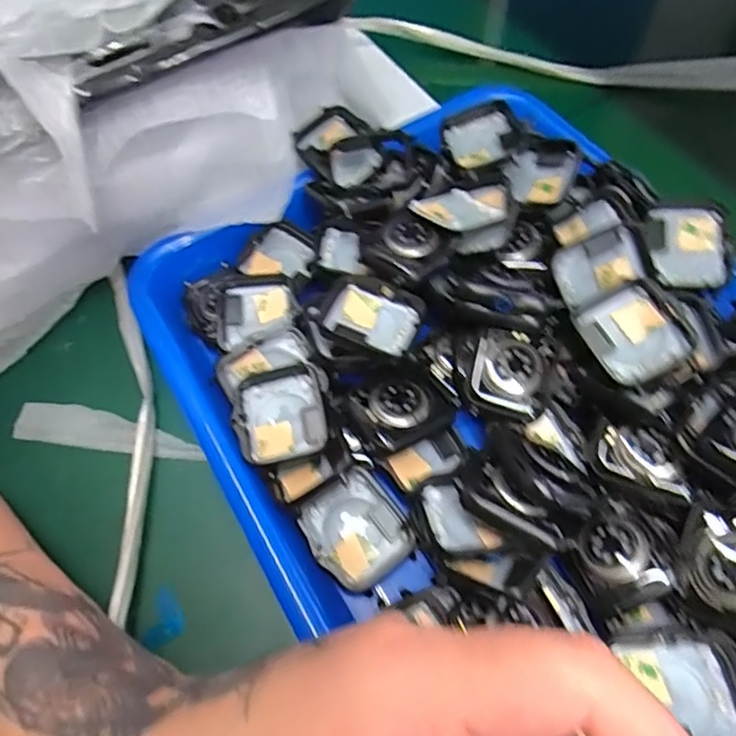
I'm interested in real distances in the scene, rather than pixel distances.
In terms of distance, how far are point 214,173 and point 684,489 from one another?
25.7cm

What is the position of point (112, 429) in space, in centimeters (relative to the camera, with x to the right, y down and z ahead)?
(-12.1, 2.9, 27.8)

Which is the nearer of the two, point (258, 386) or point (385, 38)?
point (258, 386)

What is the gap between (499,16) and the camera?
0.818 m

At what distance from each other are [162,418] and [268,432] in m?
0.059

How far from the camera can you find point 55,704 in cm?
14.7

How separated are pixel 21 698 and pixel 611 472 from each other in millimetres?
207

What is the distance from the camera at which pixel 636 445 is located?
0.234m

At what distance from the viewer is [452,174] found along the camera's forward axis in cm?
28.9

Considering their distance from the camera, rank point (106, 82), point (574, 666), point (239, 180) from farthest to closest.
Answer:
point (239, 180)
point (106, 82)
point (574, 666)

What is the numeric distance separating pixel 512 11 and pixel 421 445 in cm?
110.8

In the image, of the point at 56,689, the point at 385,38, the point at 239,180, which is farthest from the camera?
the point at 385,38

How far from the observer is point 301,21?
242 mm

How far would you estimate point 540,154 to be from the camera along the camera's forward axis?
29.5 cm

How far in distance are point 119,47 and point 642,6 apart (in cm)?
148.6

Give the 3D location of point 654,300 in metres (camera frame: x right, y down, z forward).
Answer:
(0.118, -0.028, 0.243)

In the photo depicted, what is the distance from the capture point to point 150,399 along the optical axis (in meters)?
0.280

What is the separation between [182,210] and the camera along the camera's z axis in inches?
11.90

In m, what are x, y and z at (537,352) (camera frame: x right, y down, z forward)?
(0.073, -0.007, 0.253)

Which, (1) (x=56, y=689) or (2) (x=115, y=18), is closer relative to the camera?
(1) (x=56, y=689)

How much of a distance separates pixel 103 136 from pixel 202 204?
0.072 metres

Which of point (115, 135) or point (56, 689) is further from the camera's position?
point (115, 135)

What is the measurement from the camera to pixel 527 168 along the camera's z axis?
0.967 ft
